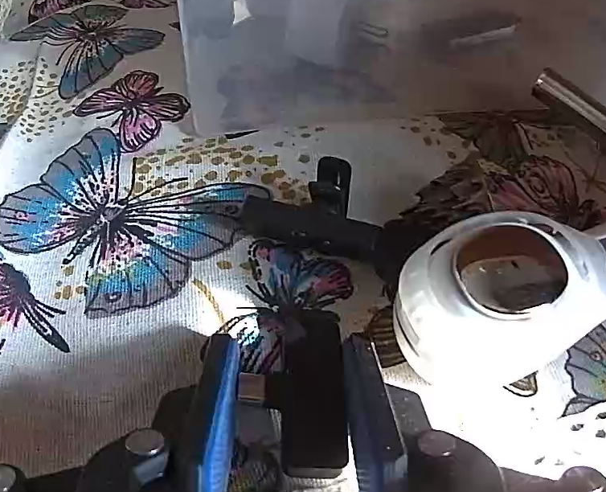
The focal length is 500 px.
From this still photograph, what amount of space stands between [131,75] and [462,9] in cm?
15.1

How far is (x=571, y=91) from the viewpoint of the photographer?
0.617 ft

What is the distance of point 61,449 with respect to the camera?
0.10m

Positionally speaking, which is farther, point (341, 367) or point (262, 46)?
point (262, 46)

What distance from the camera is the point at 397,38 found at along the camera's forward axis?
0.17 m

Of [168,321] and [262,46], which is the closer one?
[168,321]

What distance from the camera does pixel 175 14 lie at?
0.897 ft

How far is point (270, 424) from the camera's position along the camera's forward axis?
112mm

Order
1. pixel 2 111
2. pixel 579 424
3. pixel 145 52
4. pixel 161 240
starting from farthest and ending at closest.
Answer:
pixel 145 52 > pixel 2 111 > pixel 161 240 > pixel 579 424

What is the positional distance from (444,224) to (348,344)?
0.229 ft

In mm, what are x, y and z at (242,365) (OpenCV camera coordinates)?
(-16, 31, 126)

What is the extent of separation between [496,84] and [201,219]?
5.61 inches

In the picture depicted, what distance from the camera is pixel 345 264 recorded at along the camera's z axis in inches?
5.95

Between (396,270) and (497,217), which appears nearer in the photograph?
(497,217)

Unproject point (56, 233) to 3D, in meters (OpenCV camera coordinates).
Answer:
(-0.083, -0.004, 0.152)

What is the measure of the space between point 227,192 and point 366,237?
5.5 cm

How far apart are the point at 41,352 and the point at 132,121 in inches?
4.27

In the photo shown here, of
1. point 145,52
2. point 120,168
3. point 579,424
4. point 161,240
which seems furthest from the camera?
point 145,52

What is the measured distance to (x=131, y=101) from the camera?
20.1 cm

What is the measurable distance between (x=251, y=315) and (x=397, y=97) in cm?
11.5

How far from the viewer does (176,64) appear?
0.22 metres

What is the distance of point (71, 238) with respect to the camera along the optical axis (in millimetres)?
152

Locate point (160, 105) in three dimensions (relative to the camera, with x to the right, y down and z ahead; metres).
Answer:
(-0.061, -0.060, 0.200)
